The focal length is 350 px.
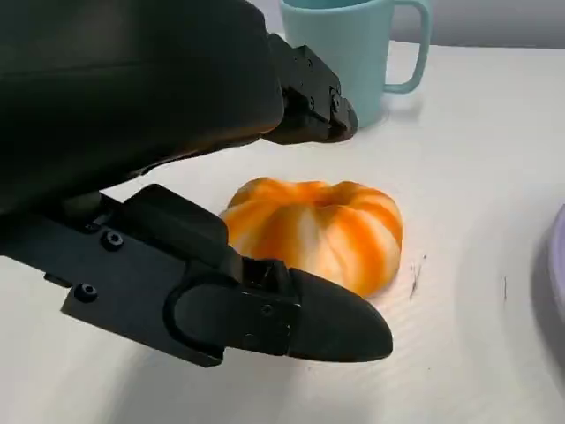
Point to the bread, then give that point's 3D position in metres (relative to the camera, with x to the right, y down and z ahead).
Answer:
(318, 230), at (0.014, 0.008, 0.162)

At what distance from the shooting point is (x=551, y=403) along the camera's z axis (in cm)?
14.7

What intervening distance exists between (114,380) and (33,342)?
6.2 cm

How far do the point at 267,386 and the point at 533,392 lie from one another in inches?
4.66

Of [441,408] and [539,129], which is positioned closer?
[441,408]

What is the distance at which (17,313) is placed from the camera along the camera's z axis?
0.213m

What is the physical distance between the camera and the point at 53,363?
7.35 inches

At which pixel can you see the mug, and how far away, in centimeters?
(354, 43), 23.5 centimeters

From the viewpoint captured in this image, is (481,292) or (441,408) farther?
(481,292)

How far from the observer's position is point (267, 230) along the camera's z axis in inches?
6.37

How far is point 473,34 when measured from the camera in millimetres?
392

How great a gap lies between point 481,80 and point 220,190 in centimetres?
27.4

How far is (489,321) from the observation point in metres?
0.174

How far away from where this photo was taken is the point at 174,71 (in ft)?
0.208

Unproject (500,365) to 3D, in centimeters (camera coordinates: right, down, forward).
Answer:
(9.9, 7.1, 16.0)

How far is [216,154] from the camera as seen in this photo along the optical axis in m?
0.305

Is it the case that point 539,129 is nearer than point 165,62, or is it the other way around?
point 165,62

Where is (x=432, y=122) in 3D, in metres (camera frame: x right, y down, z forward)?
(0.125, -0.079, 0.299)

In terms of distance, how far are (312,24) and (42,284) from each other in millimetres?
246
